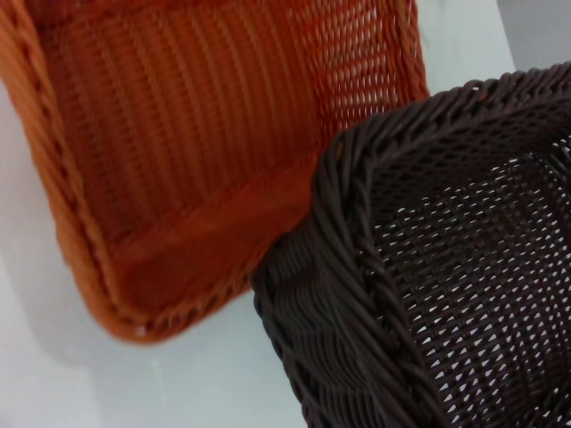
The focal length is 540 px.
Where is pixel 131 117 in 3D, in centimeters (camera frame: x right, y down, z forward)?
(-9.5, -5.8, 32.4)

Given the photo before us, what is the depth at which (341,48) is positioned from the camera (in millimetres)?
412

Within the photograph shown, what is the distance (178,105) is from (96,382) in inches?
6.97

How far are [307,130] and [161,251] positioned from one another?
0.572ft

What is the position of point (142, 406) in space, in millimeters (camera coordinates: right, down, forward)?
(-95, 121, 346)

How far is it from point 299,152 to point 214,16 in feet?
0.389

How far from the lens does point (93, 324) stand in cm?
32.3

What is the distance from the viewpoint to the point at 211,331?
0.384 m

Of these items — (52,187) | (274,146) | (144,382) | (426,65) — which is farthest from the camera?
(426,65)

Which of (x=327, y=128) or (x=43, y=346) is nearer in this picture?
(x=43, y=346)

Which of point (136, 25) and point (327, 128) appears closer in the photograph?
point (136, 25)

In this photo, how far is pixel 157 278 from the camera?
278 millimetres

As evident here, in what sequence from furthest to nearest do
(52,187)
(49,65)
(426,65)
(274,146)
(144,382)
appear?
1. (426,65)
2. (274,146)
3. (144,382)
4. (49,65)
5. (52,187)

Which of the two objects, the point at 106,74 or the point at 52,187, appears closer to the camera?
the point at 52,187

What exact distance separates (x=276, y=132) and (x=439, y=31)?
0.293 m

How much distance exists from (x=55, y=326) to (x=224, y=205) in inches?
4.86

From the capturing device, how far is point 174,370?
1.189 feet

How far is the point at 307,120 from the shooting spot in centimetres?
43.0

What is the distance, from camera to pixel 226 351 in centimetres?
39.4

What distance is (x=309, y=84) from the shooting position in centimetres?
42.8

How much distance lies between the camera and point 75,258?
0.724ft

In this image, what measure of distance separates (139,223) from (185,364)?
107 millimetres

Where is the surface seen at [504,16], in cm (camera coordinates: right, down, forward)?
(28.2, -26.3, 72.2)
